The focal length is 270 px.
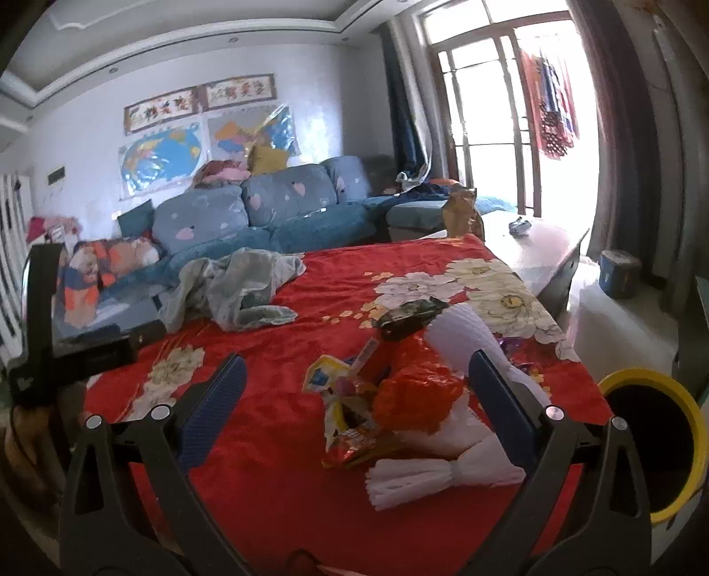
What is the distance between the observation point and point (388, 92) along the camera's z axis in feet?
8.218

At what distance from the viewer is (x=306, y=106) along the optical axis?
9.029ft

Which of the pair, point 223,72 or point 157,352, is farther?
point 223,72

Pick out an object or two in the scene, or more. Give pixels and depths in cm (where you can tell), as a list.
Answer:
- yellow-rimmed bin (691,426)
- red floral cloth (275,496): 17.1 cm

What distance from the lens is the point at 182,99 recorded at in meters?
1.995

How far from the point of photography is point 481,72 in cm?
188.0

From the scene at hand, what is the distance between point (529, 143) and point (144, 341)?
9.099 feet

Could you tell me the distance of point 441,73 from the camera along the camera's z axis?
7.227 ft

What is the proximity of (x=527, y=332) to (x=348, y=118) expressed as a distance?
3.519m

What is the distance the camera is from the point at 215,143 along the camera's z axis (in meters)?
2.349

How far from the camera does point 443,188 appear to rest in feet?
7.533

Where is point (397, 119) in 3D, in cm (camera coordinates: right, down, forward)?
(46.7, -175.2, 255.2)

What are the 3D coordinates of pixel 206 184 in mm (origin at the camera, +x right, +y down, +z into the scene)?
(-1444, -953, 2276)

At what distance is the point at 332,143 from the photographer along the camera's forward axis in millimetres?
3044

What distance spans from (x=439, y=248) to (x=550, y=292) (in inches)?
18.57

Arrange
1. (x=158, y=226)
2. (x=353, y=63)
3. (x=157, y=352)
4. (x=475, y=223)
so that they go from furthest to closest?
(x=353, y=63) > (x=158, y=226) > (x=475, y=223) > (x=157, y=352)

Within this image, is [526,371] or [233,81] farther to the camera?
[233,81]

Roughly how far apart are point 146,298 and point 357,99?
3.317 metres
